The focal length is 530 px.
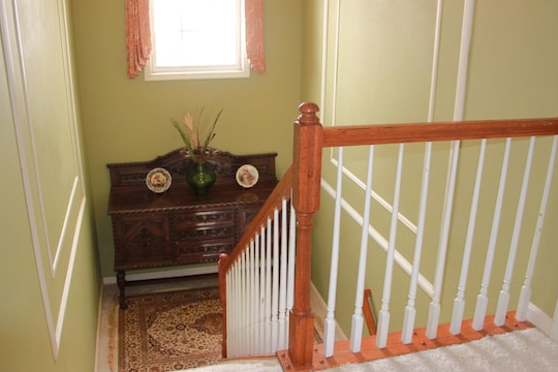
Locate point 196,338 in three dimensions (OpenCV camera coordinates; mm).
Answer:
(-691, 1282, 4496)

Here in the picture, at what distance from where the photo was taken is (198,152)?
5.00 m

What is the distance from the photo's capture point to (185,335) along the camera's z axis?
4.54 metres

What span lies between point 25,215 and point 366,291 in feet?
7.77

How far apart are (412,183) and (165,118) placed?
2.76 m

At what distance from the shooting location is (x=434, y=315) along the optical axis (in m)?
1.99

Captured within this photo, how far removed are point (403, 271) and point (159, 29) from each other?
321 centimetres

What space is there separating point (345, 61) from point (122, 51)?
2046 millimetres

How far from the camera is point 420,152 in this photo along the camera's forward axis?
3.00 meters

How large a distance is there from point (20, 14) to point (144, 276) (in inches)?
136

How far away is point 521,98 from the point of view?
2.18 metres

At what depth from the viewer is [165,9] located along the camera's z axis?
4921 millimetres

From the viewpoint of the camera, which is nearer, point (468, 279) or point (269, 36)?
point (468, 279)

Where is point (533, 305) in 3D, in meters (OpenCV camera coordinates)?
(1.01, 0.47, 2.11)

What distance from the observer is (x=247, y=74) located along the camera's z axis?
512 centimetres

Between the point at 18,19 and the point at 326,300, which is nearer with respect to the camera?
the point at 18,19

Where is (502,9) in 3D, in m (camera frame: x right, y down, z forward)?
(0.96, -0.75, 2.27)

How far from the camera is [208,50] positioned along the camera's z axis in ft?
16.8

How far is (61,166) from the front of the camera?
3159mm

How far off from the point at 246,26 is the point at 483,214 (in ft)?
10.6

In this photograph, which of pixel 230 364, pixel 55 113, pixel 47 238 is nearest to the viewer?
pixel 230 364

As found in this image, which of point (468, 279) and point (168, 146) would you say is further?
point (168, 146)

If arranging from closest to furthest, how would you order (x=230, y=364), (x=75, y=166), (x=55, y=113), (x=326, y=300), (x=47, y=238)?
(x=230, y=364)
(x=47, y=238)
(x=55, y=113)
(x=75, y=166)
(x=326, y=300)
